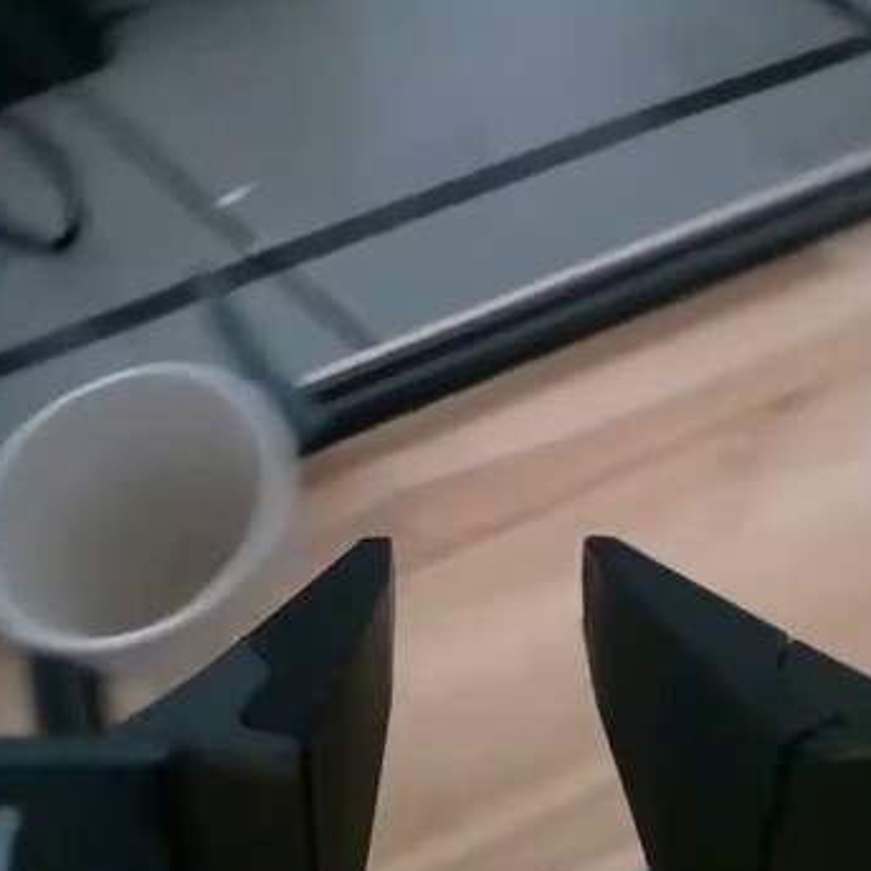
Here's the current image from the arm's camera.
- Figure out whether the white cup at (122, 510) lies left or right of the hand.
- Left, that's it.
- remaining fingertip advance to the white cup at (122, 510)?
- Around 12.6 cm to go.
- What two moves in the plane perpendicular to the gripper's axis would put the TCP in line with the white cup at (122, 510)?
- Go 9.9 cm left and 4.8 cm down.
